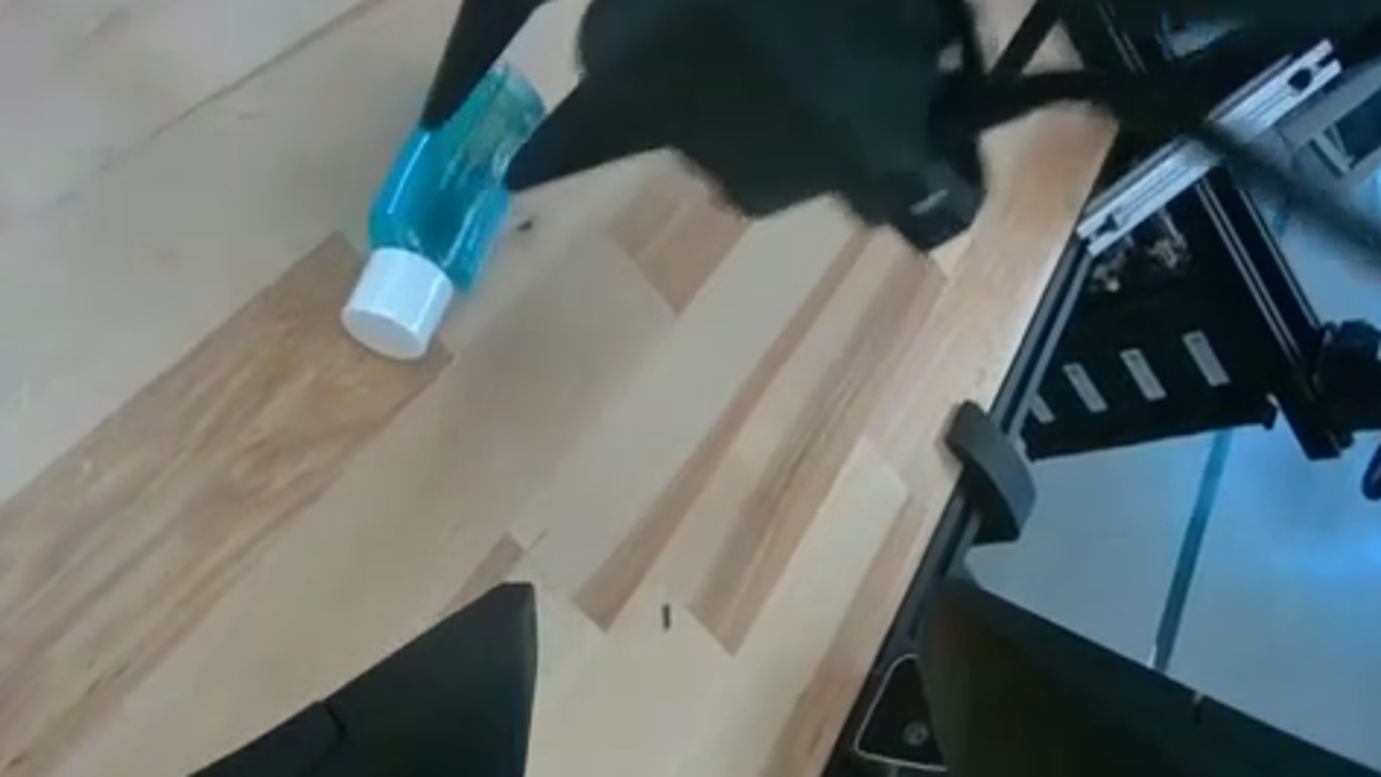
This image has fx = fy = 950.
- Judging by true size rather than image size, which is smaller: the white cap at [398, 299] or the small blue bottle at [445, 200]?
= white cap
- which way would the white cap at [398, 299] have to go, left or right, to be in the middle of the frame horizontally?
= right
